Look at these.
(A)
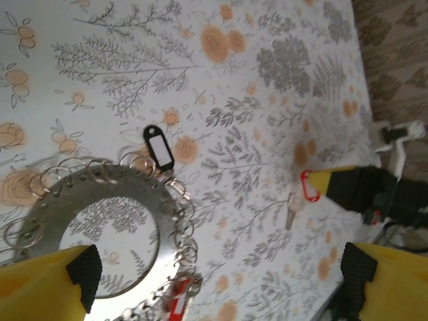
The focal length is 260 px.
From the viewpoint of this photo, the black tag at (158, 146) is 261 millimeters away.
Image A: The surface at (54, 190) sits 202 millimeters from the camera.
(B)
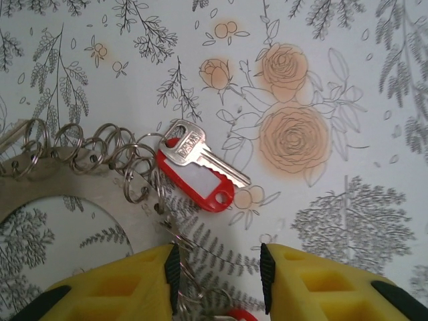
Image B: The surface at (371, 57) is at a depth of 147 millimeters.
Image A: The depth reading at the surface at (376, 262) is 75 millimeters.
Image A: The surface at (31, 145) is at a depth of 197 millimeters.
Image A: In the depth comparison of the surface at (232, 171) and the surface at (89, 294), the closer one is the surface at (89, 294).
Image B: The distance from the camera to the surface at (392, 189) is 141 millimeters.
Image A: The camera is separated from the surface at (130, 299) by 235 millimeters.
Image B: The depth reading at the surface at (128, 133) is 148 millimeters.
